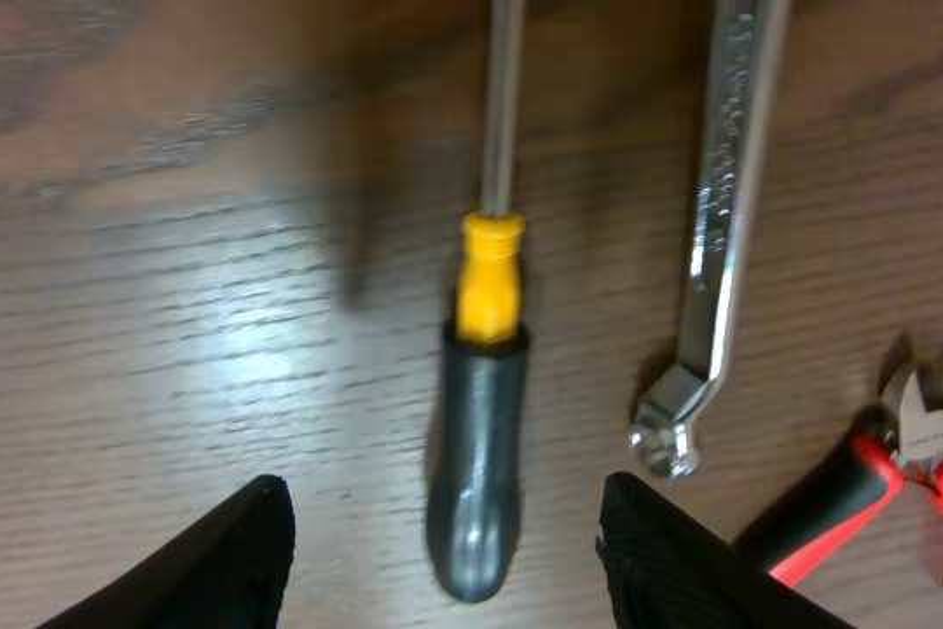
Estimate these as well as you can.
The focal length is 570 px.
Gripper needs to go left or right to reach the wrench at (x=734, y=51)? right
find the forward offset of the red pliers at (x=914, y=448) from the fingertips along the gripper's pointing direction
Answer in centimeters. around 3.7 centimeters
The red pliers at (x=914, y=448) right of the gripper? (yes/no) yes
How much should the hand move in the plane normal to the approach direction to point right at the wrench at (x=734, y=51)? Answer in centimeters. right: 4.8 centimeters; up: 7.2 centimeters
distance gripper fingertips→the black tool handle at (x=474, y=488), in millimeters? around 29 millimeters
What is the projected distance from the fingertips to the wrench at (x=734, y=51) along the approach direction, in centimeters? around 2.9 centimeters
